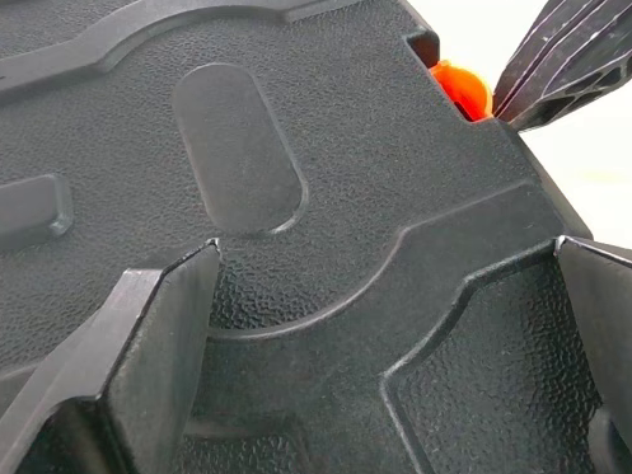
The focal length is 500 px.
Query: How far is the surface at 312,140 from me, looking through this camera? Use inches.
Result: From the viewpoint of this photo, the surface at 312,140 is 5.0 in away.
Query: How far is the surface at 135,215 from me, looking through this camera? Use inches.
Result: From the viewpoint of this photo, the surface at 135,215 is 4.6 in away.
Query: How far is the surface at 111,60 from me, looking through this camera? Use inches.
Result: From the viewpoint of this photo, the surface at 111,60 is 5.8 in away.
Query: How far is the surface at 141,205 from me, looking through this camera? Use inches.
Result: From the viewpoint of this photo, the surface at 141,205 is 4.6 in away.
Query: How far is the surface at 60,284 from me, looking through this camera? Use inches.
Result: From the viewpoint of this photo, the surface at 60,284 is 4.2 in away.
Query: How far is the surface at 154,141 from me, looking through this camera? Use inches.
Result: From the viewpoint of this photo, the surface at 154,141 is 5.1 in away.
